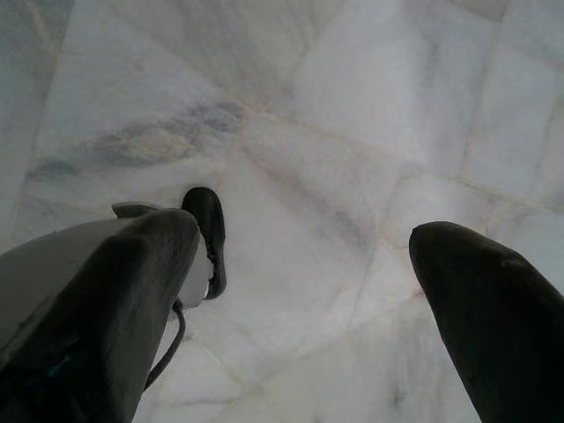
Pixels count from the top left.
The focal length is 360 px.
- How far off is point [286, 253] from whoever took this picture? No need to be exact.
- 65 centimeters.
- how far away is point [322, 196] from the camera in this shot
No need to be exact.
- 65 centimeters.
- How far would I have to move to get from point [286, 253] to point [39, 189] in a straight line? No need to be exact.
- 45 centimeters.
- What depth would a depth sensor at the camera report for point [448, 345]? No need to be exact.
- 8 centimeters.
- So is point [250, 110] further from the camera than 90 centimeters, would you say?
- No.
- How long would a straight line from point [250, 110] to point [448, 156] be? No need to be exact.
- 38 centimeters.
